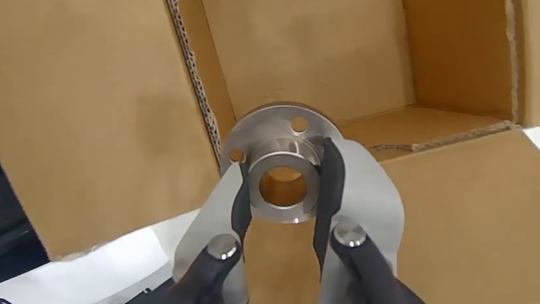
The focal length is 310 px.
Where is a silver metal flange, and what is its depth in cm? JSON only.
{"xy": [279, 140], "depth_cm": 13.2}
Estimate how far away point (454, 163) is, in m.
0.22
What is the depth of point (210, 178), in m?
0.21
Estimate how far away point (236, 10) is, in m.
0.33
